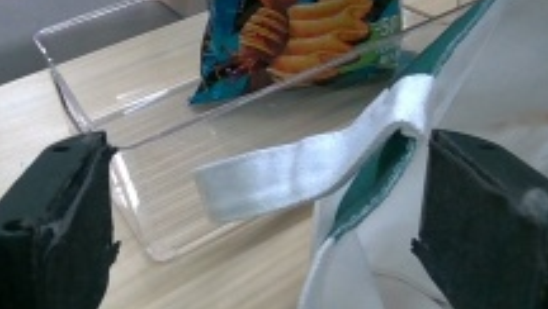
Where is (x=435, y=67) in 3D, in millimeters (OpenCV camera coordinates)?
(52, -29, 185)

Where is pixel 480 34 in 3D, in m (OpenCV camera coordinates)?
(0.074, -0.044, 0.205)

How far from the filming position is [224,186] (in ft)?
0.710

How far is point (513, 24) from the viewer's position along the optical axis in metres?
0.260

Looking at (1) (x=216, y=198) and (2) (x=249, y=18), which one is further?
(2) (x=249, y=18)

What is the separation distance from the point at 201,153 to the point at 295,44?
93 mm

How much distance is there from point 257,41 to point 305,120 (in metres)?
0.067

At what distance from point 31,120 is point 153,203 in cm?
14.9

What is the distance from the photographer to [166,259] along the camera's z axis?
295mm

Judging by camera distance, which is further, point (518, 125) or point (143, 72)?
point (143, 72)

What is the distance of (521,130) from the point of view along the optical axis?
11.77 inches

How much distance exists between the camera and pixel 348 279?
0.179 m

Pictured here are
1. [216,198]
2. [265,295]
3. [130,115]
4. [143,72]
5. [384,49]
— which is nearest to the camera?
[216,198]

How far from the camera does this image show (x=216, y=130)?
379 mm

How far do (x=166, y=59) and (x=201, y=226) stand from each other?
19.8cm

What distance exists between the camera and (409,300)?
0.235 metres

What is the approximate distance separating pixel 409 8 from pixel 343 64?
0.592ft

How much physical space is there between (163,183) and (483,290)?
0.891 ft

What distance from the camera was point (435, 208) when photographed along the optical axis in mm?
101

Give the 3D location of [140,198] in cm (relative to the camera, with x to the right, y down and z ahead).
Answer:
(-8.1, 2.7, 33.0)

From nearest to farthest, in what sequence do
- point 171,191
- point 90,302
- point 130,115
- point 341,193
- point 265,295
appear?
point 90,302 < point 341,193 < point 265,295 < point 171,191 < point 130,115

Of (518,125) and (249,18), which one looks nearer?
(518,125)

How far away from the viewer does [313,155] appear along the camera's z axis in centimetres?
19.4
